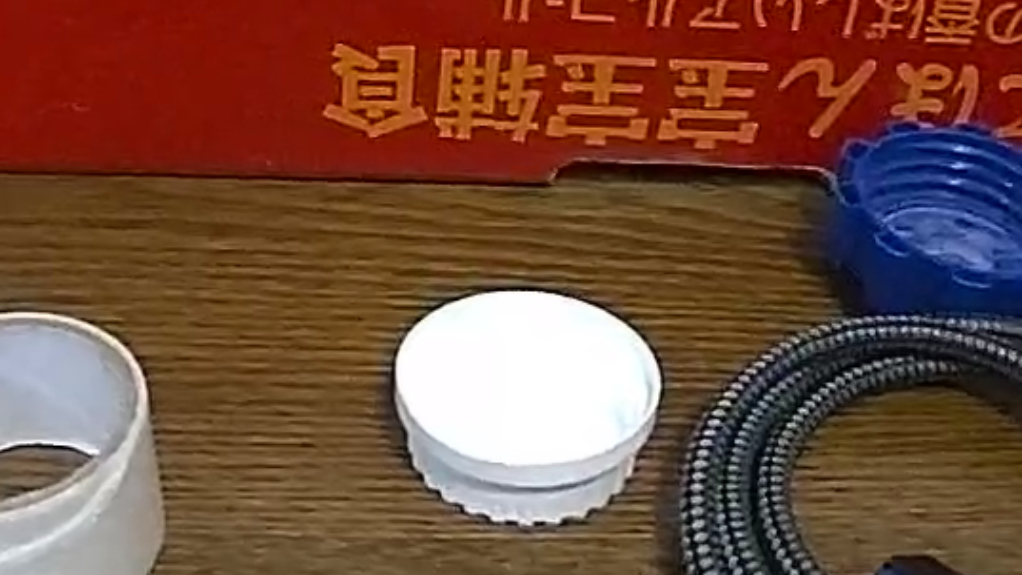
Question: Check whether the width of the white cap near (530, 395) is under 2.7 centimeters. Yes or no?
Answer: no

Question: In this picture, how far from the camera is the blue cap near (943, 214)? Report lengths in centimetres.
Answer: The blue cap near (943, 214) sits 26.5 centimeters from the camera.

Question: Tell me how far into the scene the white cap near (530, 395) sits, measured from the camera. Report lengths in centimetres.
Answer: Seen from the camera, the white cap near (530, 395) lies at a depth of 21.9 centimeters.

